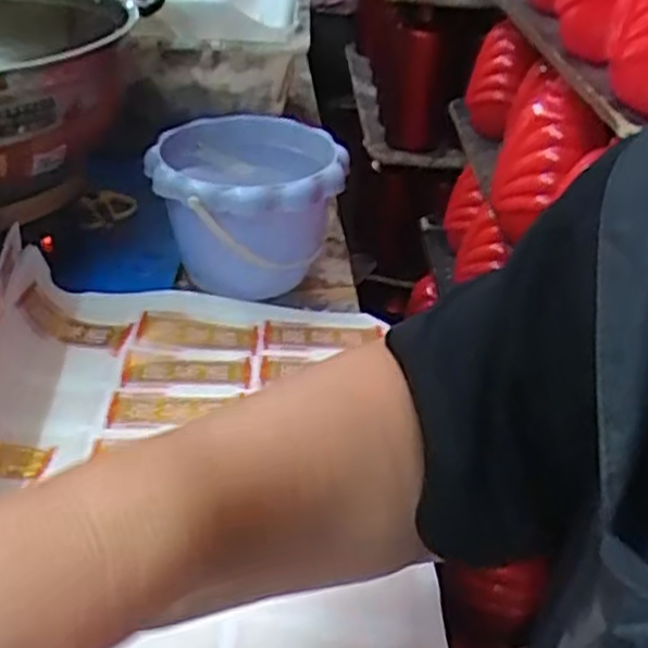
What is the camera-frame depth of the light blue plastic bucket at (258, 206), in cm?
70.9
